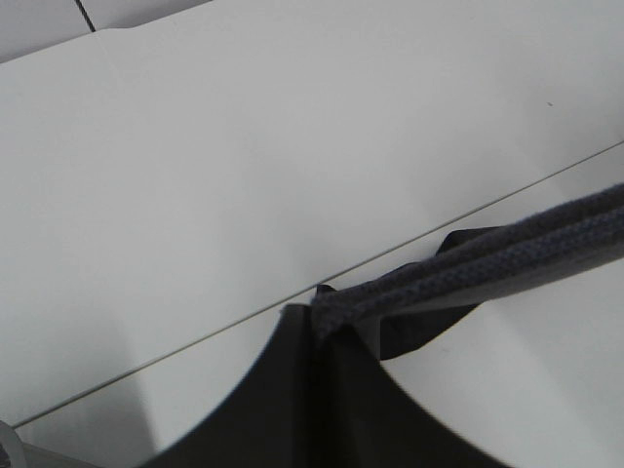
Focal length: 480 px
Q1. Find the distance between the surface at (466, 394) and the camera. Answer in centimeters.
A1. 47.9 cm

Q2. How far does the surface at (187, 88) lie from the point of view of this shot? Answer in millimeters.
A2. 728 mm

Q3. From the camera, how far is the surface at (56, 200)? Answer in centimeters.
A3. 63.6 cm

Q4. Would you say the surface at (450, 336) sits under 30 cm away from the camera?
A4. nope

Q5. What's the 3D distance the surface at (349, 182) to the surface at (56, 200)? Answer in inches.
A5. 15.2 in

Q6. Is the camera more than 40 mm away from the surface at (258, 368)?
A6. yep

